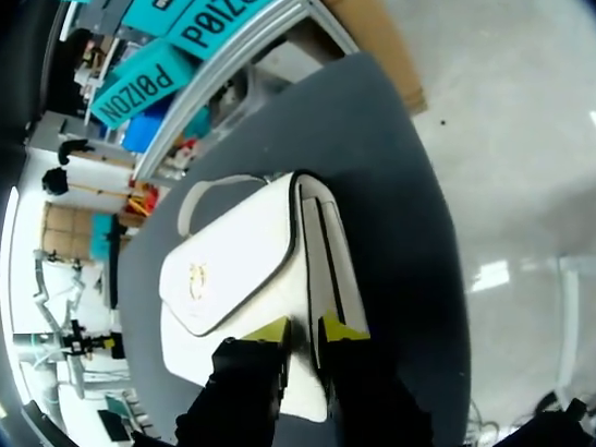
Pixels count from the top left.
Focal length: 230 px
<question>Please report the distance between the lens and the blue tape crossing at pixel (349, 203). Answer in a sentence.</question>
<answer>No blue tape crossing in view, so I can't say.</answer>
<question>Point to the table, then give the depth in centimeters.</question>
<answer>(379, 144), 14.5 centimetres</answer>
